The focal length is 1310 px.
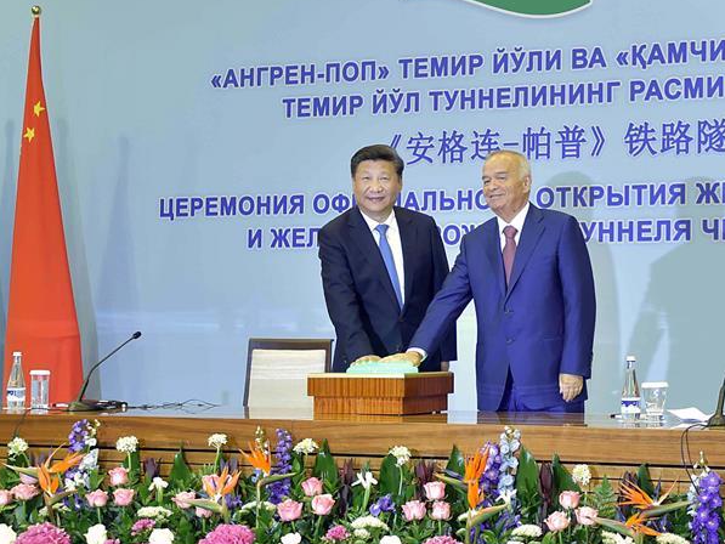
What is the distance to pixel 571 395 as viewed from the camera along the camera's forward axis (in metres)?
3.91

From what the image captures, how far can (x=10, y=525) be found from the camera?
2907mm

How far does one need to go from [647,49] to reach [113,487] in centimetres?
339

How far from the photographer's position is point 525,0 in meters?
5.74

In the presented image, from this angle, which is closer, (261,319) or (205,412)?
(205,412)

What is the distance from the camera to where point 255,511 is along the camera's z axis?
271 cm

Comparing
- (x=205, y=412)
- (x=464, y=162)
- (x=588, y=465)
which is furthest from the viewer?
(x=464, y=162)

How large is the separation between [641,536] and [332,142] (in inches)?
153

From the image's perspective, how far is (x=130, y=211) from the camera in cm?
643

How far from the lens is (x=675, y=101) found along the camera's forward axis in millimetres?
5422

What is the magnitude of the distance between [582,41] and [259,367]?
1.97 metres

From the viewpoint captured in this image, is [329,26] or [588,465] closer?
[588,465]

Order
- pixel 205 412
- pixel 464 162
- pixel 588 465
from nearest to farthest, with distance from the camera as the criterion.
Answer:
pixel 588 465, pixel 205 412, pixel 464 162

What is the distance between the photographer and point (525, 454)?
2585mm

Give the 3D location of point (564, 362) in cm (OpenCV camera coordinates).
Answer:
(61, 27, 393)

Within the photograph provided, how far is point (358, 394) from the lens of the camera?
303 centimetres

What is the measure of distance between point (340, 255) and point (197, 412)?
1.22 meters

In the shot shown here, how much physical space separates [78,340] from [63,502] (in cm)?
329

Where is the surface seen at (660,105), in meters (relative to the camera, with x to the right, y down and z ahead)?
(1.25, -0.70, 5.45)

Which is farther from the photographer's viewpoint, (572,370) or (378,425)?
(572,370)

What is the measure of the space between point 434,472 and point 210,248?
3.77m

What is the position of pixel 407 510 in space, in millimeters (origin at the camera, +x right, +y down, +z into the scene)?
(87, 457, 2526)

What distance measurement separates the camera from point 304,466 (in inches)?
111
